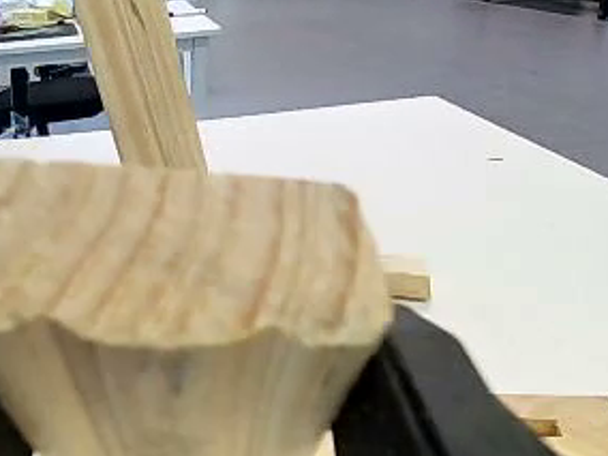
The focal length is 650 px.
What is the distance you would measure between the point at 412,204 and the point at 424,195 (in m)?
0.020

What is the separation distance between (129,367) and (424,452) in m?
0.030

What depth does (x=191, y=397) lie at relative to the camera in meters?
0.071

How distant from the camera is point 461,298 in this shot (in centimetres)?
44.1

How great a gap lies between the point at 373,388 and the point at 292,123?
743 mm

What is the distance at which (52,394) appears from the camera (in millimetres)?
69

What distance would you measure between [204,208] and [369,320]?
0.073 feet

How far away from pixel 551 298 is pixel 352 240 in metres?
0.394

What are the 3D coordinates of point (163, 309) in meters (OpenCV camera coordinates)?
(-0.015, 0.008, 0.066)

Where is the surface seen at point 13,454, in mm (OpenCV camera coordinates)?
(-37, 29, 77)

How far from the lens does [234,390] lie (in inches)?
2.80

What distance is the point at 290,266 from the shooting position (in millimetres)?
71

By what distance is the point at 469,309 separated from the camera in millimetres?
430

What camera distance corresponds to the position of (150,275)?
6.7cm

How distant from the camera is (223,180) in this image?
77mm

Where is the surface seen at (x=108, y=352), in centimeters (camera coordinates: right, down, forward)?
(-2.0, 1.3, 6.3)

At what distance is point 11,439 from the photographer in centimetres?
7.7

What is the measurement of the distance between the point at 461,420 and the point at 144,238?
0.038 m
